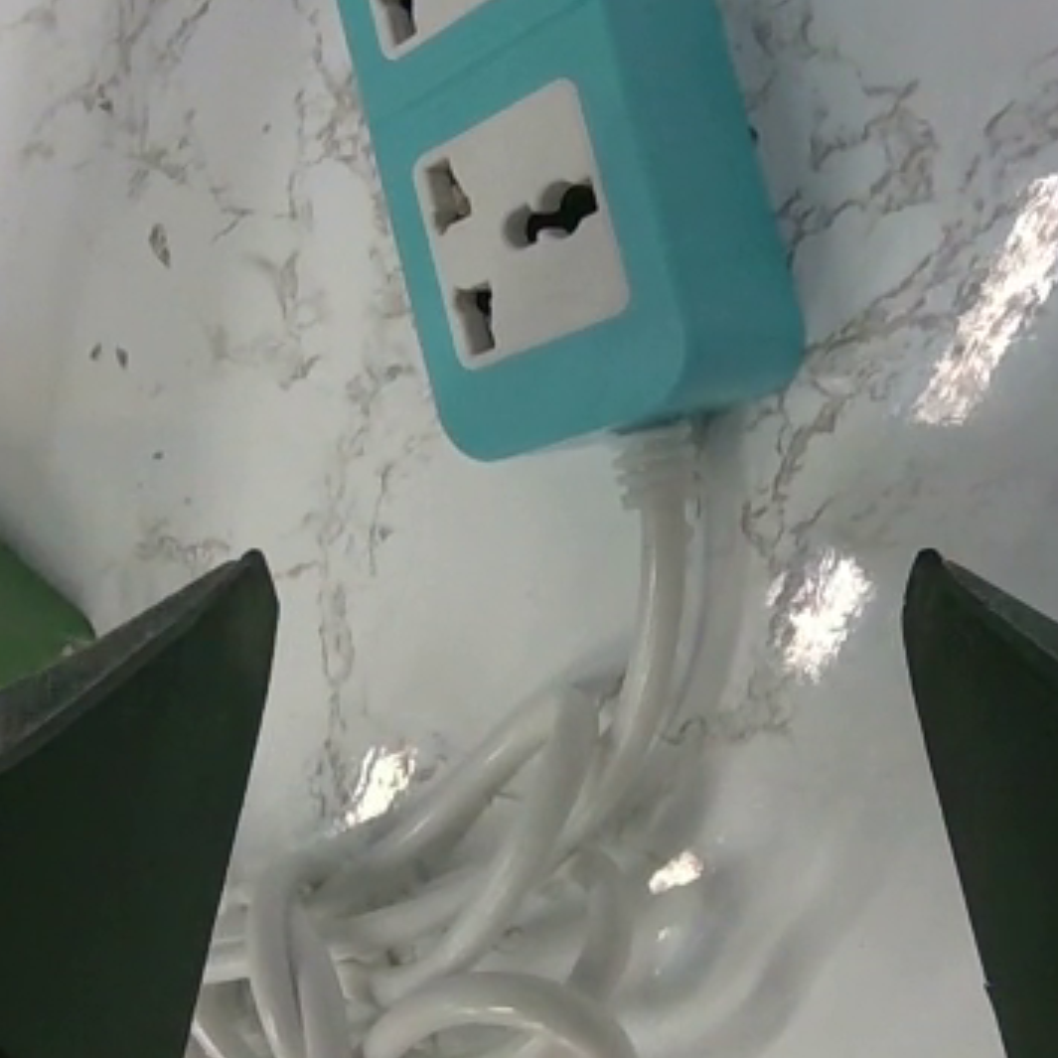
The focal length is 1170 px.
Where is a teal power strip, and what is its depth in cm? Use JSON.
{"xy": [591, 248], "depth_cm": 15.9}
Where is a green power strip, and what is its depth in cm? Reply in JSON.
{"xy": [1, 621], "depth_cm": 30.6}
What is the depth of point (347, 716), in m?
0.25
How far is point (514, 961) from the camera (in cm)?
22.1
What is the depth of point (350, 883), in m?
0.22
